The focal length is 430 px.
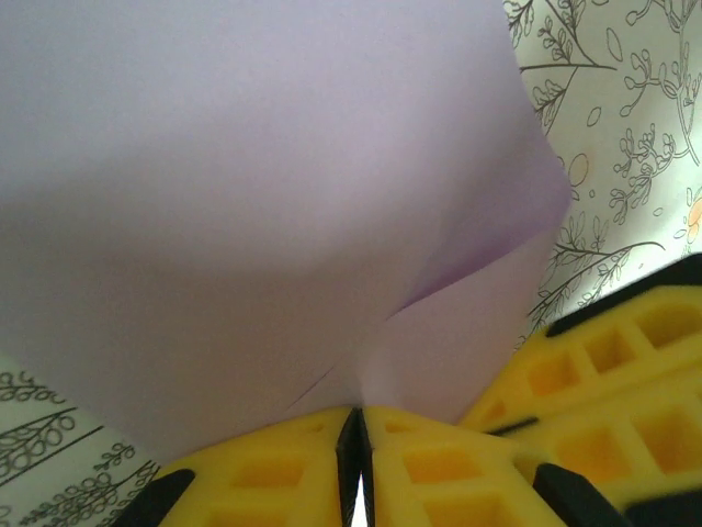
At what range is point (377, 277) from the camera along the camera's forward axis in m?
0.084

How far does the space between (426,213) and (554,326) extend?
43 mm

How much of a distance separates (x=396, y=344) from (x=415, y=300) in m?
0.010

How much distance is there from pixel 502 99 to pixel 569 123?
0.028 m

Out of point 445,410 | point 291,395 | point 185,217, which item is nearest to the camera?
point 185,217

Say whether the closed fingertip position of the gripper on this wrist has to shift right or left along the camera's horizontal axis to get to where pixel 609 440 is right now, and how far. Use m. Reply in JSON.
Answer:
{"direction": "right", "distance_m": 0.042}

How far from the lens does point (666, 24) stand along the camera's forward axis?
117 mm

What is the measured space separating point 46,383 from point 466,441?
6.3cm

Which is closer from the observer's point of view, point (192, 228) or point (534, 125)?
point (192, 228)

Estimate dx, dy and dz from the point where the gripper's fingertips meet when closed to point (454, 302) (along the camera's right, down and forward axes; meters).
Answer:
(0.021, -0.026, 0.005)

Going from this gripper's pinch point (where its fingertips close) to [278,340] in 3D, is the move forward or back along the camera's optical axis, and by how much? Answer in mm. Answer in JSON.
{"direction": "back", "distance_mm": 18}

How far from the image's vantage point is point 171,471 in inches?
2.47

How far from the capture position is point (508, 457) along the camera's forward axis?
2.56 inches

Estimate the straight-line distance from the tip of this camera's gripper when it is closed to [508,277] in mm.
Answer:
51

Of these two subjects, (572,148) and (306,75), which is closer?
(306,75)

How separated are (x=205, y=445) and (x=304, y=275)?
0.112 ft

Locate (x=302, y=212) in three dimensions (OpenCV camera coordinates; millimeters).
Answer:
(-9, -9, 71)

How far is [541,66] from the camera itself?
0.308ft

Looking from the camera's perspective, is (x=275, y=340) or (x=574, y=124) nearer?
(x=275, y=340)

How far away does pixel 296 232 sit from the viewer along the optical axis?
0.071 metres

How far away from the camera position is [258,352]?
0.243 ft

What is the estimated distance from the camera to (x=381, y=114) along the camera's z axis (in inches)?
2.93

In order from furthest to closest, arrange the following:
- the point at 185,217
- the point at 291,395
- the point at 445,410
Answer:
1. the point at 445,410
2. the point at 291,395
3. the point at 185,217

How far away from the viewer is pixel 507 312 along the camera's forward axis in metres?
0.113

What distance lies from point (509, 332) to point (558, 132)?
53mm

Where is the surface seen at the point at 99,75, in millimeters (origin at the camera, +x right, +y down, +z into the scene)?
(-31, -23, 51)

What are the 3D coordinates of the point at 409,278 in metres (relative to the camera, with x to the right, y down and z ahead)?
(0.011, 0.003, 0.089)
